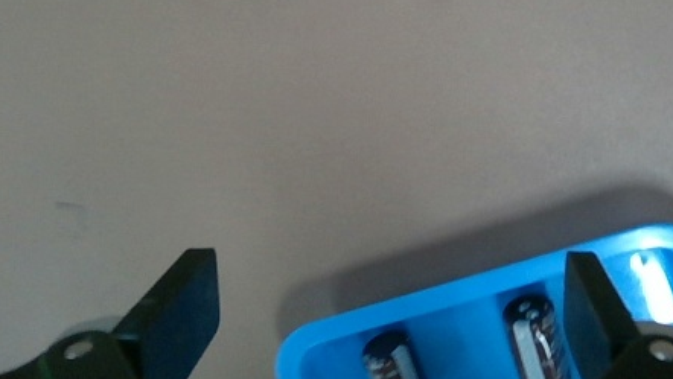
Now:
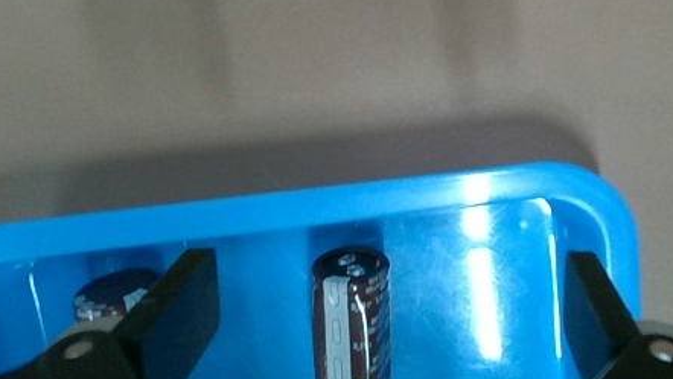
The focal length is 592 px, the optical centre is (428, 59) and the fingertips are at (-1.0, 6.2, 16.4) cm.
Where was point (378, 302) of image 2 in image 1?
[552, 332]
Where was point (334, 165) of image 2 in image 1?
[501, 245]
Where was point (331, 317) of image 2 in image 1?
[523, 347]
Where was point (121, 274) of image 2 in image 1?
[383, 337]
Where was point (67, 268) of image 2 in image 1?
[351, 340]
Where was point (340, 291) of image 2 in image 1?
[525, 330]
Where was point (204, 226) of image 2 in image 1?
[427, 304]
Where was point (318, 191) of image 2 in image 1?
[497, 273]
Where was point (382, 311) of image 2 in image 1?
[556, 337]
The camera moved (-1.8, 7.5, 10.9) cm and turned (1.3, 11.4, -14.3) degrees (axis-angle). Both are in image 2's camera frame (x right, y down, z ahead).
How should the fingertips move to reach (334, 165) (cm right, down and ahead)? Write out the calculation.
Match in image 1: (501, 245)
Lens distortion: small
Without the rotation = (501, 245) rotated by (-1.3, -11.4, 14.3) degrees = (334, 258)
Parallax in y = 258 - 165 = 93 px
Pixels from centre = 258 - 59 = 199 px
Depth = (focal length * move down - pixels from centre * move ahead) / parallax = (592 * 7.5 - 199 * 10.9) / 93 = (4440 - 2169.1) / 93 = 2270.9 / 93 = 24.4 cm
Right of the camera = (x - centre x) * depth / focal length = (334 - 428) * 24.4 / 592 = -3.9 cm
Down from the camera = (y - centre y) * depth / focal length = (165 - 59) * 24.4 / 592 = 4.4 cm
Offset = (right, down, depth) - fingertips = (-3.9, 4.4, 24.4) - (-1.0, 6.2, 16.4) = (-2.9, -1.8, 8.0) cm
Between the fingers? no
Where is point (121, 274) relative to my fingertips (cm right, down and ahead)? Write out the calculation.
Match in image 1: (383, 337)
Lens distortion: small
Without the rotation = (383, 337) rotated by (-1.3, -11.4, 14.3) degrees = (187, 331)
Parallax in x = 187 - 121 = 66 px
Pixels from centre = 187 - 428 = -241 px
Depth = (focal length * move right - pixels from centre * move ahead) / parallax = (592 * (-1.8) - (-241) * 10.9) / 66 = (-1065.6 - (-2626.9)) / 66 = 1561.3 / 66 = 23.7 cm
Right of the camera ~ -12.5 cm
Down from the camera ~ 8.7 cm
Offset = (right, down, depth) - fingertips = (-12.5, 8.7, 23.7) - (-1.0, 6.2, 16.4) = (-11.5, 2.5, 7.3) cm
Between the fingers? no
